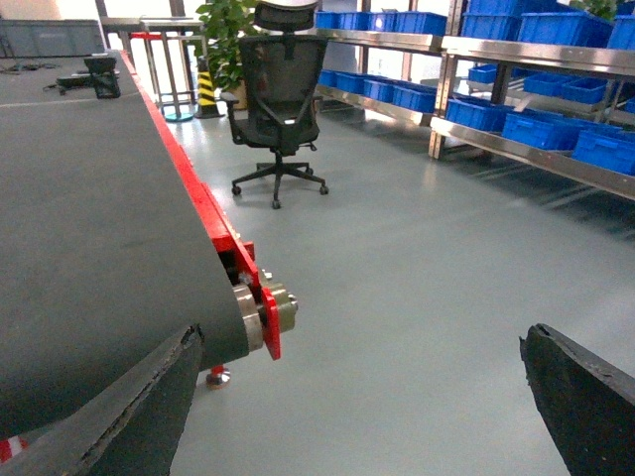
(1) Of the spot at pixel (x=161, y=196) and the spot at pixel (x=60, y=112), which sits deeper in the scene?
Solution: spot at pixel (x=60, y=112)
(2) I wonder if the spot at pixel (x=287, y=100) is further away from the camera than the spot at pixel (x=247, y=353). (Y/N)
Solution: Y
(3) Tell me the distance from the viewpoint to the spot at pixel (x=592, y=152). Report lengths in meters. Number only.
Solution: 2.16
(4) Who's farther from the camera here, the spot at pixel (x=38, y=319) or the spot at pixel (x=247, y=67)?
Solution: spot at pixel (x=247, y=67)
